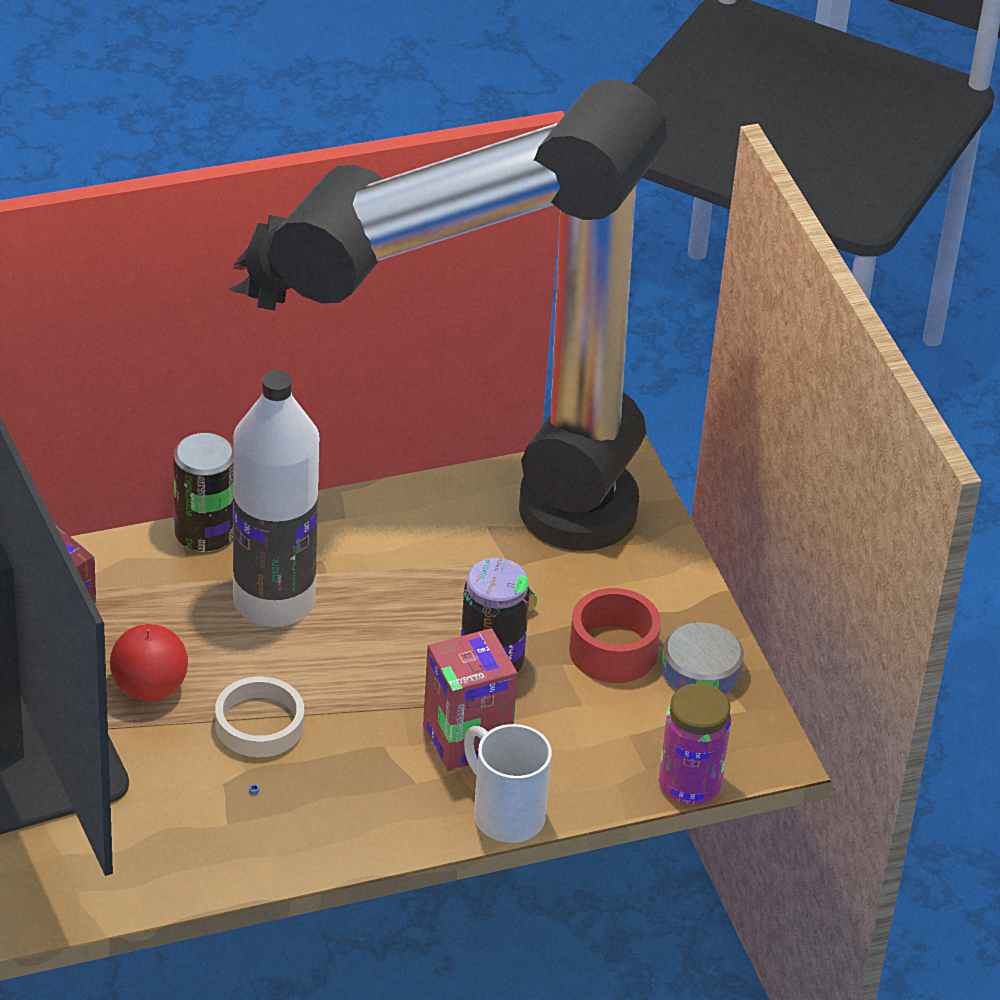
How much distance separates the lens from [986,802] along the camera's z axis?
4393 millimetres

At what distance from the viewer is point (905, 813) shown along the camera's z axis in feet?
11.91

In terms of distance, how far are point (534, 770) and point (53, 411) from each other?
0.90 m

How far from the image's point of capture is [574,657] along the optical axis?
144.31 inches

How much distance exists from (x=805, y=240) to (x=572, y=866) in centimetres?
102.9

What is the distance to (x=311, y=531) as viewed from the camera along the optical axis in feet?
11.88

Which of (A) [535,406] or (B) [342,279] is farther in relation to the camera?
(A) [535,406]

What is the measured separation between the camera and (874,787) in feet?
12.06

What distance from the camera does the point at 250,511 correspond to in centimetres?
358.0

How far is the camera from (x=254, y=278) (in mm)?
3722

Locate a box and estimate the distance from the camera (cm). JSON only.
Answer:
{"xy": [467, 692], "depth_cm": 347.8}

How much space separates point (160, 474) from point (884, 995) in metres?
1.08

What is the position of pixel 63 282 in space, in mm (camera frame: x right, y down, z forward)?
(-499, -249, 3964)

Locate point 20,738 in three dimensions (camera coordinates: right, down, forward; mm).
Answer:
(-484, 241, 3498)

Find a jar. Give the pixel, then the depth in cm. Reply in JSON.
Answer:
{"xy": [695, 744], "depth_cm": 346.6}

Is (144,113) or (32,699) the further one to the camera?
(144,113)

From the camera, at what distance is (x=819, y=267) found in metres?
3.56

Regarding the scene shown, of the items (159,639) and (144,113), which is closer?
(159,639)

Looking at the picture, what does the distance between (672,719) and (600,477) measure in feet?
1.15
